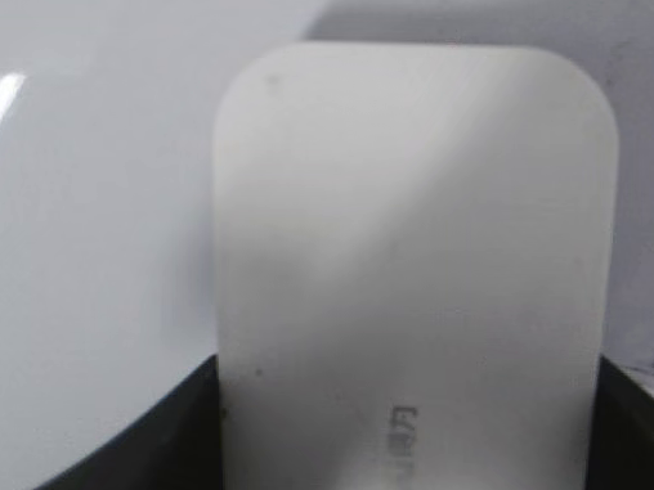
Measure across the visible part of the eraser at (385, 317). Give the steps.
Physical size ~ 5.8 cm
Endpoints: (218, 317), (603, 317)
Size in the image = 603 - 218 = 385 px
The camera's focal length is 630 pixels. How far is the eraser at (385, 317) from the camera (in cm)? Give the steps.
Distance = focal length * physical size / size in the image = 630 * 5.8 / 385 = 9.5 cm
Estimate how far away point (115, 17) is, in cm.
13.1
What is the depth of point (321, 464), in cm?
10.0
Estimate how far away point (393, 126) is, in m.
0.089
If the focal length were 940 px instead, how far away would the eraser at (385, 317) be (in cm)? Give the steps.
Distance = focal length * physical size / size in the image = 940 * 5.8 / 385 = 14.2 cm
